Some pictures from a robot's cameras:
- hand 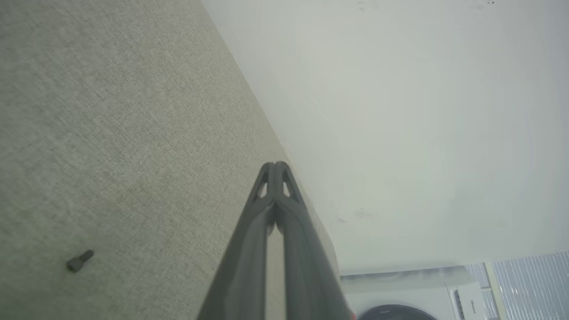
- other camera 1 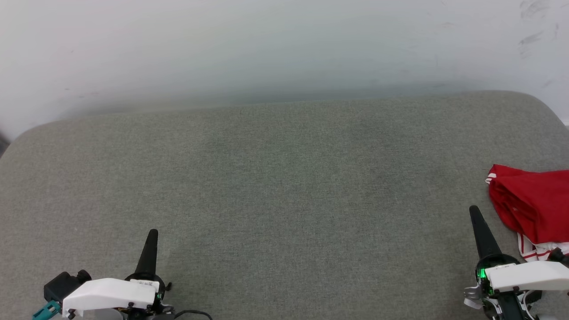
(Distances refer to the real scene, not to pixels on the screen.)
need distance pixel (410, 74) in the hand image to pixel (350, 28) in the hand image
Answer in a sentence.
Measured point to point, pixel (410, 74) in the hand image and pixel (350, 28) in the hand image are 7.1 in apart.
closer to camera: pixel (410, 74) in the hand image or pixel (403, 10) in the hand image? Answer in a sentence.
Between pixel (403, 10) in the hand image and pixel (410, 74) in the hand image, the nearer to the camera turns out to be pixel (403, 10) in the hand image.
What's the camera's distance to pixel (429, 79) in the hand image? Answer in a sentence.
By my estimate, pixel (429, 79) in the hand image is 19.8 in from the camera.
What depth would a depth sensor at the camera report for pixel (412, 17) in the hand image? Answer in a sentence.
The camera is separated from pixel (412, 17) in the hand image by 17.1 in.
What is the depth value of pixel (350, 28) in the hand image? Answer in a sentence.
The distance from the camera to pixel (350, 28) in the hand image is 17.8 in.
